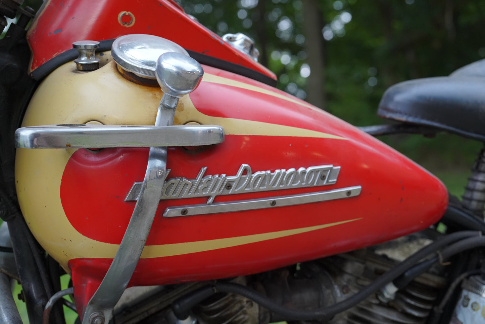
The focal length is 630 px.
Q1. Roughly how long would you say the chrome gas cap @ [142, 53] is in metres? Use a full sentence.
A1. The physical length of the chrome gas cap @ [142, 53] comes to roughly 0.088m.

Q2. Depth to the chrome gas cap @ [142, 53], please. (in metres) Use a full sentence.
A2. The chrome gas cap @ [142, 53] lies at roughly 0.758m from the camera.

